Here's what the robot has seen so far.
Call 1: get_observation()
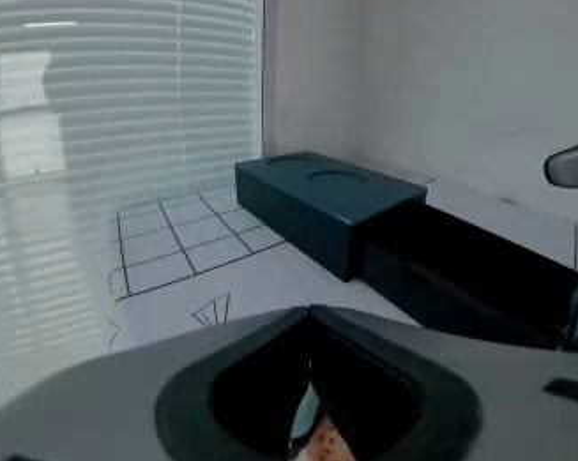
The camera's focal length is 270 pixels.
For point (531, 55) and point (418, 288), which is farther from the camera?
point (531, 55)
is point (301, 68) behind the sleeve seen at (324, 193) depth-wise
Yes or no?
Yes
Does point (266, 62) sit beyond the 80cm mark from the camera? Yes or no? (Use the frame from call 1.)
No
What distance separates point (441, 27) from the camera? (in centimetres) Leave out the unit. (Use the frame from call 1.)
39.3
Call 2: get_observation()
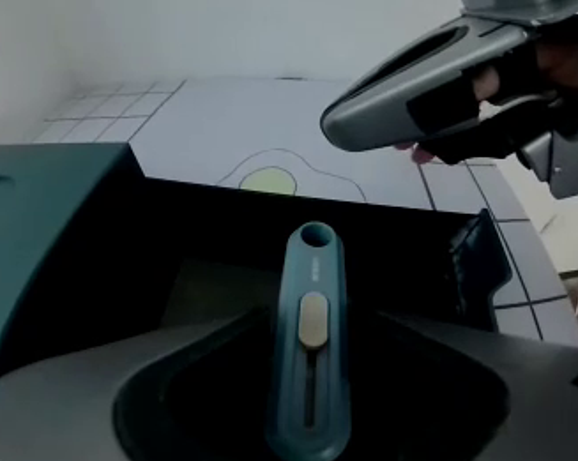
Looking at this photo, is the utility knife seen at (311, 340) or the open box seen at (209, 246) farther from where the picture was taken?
open box
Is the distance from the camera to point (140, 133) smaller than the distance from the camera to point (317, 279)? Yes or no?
No
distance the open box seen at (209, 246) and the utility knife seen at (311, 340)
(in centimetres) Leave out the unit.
9.5
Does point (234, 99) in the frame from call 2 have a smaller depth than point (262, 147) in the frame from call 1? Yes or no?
Yes
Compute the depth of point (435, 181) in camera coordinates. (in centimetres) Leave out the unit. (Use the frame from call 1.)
51.7
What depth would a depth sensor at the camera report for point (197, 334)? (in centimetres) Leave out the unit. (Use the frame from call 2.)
7.6
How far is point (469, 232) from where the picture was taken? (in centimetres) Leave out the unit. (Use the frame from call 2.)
12.9
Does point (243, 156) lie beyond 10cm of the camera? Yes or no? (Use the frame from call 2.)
Yes
